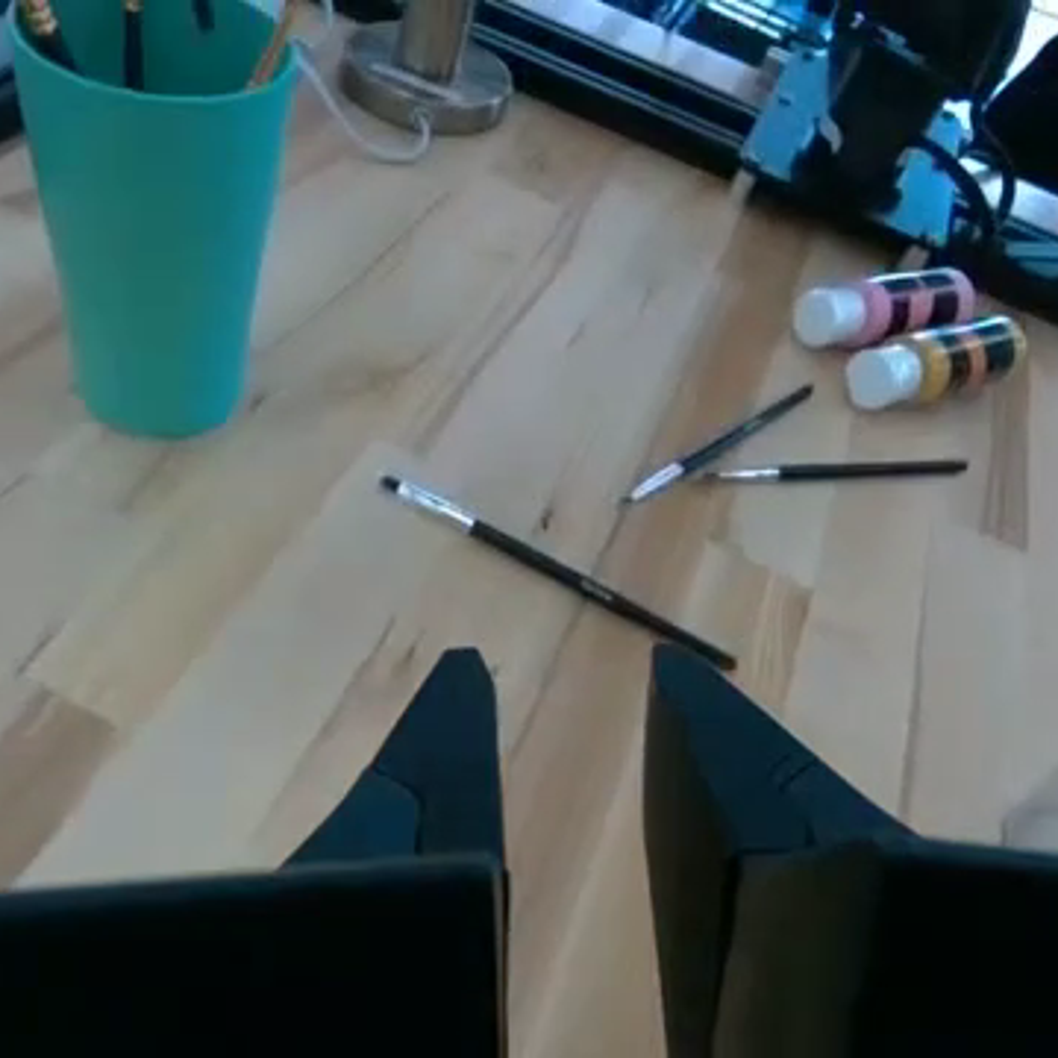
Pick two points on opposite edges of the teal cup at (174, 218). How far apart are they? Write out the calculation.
Real size ≈ 6.4 cm
Edges: (45, 218), (268, 218)
Apparent size = 268 - 45 = 223 px
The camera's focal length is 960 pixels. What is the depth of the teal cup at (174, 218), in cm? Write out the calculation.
Distance from the camera = focal length · real size / apparent size = 960 · 6.4 / 223 = 27.6 cm
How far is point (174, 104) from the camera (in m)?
0.241
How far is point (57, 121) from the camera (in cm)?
24.8
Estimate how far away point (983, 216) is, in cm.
54.2
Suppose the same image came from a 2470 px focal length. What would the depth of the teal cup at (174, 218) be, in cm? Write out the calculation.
Distance from the camera = focal length · real size / apparent size = 2470 · 6.4 / 223 = 70.9 cm
